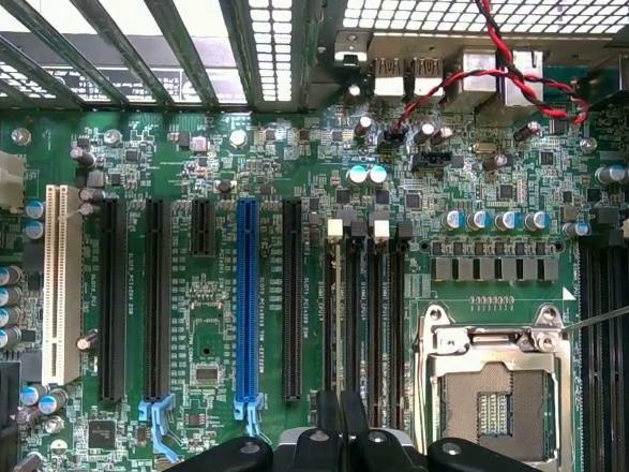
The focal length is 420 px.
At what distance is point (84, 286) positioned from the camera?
0.624ft

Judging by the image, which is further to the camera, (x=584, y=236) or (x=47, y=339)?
(x=584, y=236)

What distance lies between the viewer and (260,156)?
201 millimetres

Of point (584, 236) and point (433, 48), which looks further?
point (584, 236)

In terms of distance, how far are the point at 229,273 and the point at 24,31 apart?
5.86 inches

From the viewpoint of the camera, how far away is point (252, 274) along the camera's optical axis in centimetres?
19.1

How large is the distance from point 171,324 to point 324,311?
0.07 m

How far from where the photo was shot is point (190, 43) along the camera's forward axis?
141 millimetres

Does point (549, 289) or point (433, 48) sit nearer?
point (433, 48)

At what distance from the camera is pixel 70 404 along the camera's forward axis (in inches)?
7.40

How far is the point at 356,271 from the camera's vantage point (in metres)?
0.20

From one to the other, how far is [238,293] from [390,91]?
11.3cm

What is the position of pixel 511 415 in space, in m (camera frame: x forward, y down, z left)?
(0.198, 0.085, -0.094)

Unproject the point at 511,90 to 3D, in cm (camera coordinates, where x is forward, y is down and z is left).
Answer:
(17.9, -6.1, -8.3)

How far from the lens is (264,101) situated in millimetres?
189

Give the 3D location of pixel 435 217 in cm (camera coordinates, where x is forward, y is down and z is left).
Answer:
(20.4, -0.9, -5.8)

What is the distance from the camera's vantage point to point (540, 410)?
19.9 centimetres

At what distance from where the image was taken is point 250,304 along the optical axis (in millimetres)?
190

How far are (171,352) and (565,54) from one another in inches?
8.69

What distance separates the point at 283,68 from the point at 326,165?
56 millimetres

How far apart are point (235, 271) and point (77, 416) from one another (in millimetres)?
98
